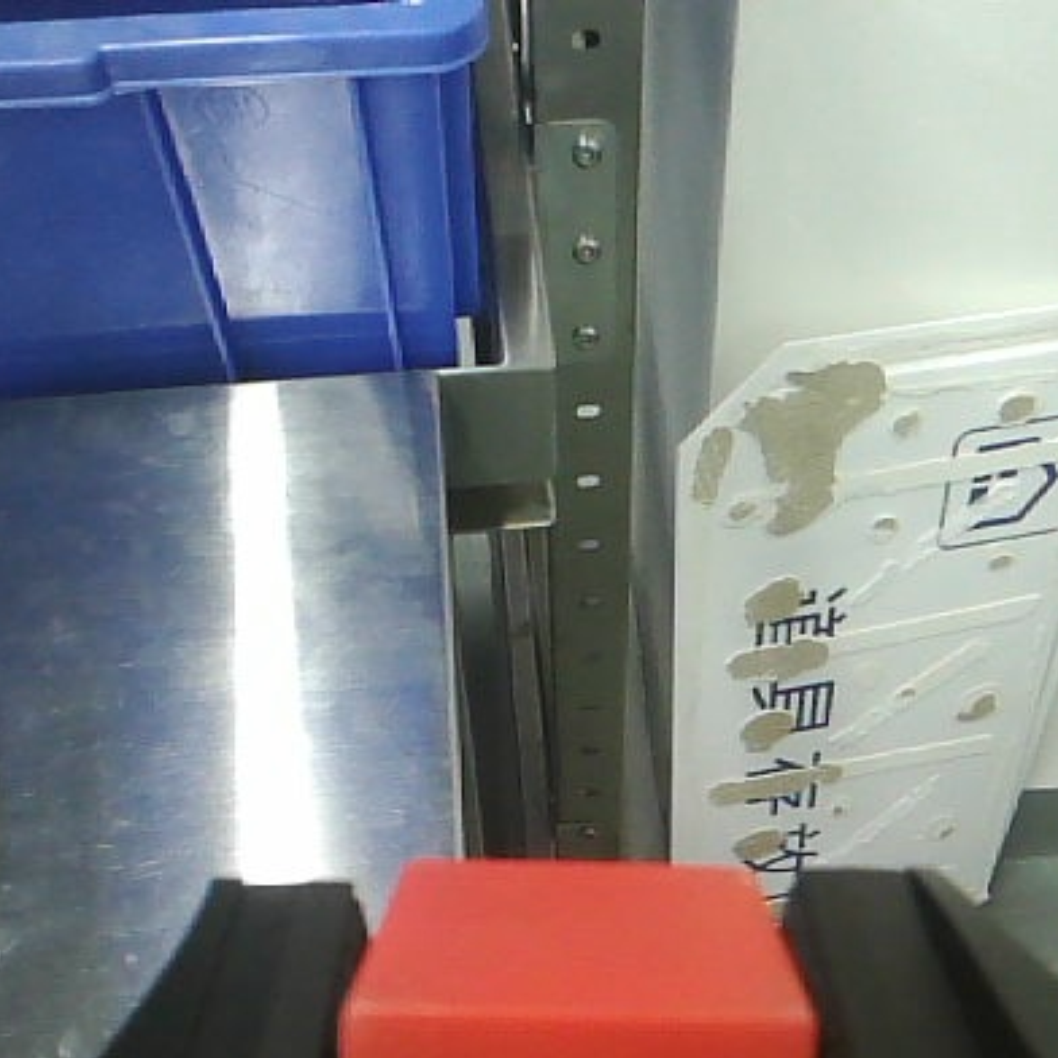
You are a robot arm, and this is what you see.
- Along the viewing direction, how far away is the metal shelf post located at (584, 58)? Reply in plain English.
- 577 millimeters from the camera.
